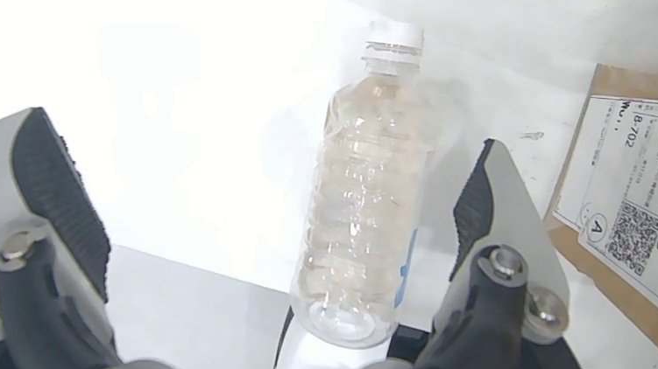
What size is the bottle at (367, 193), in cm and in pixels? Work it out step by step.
True size: about 18.1 cm
Edges: (337, 344), (401, 23)
Size in the image = sqrt((401 - 337)^2 + (344 - 23)^2) = 327 px
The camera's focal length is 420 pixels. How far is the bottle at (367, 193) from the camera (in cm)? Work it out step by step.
Depth = focal length * true size / size in the image = 420 * 18.1 / 327 = 23.2 cm
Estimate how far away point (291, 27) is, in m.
0.27
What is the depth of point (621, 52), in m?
0.23
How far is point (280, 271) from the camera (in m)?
0.30
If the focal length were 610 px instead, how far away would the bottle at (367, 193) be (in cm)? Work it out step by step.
Depth = focal length * true size / size in the image = 610 * 18.1 / 327 = 33.8 cm
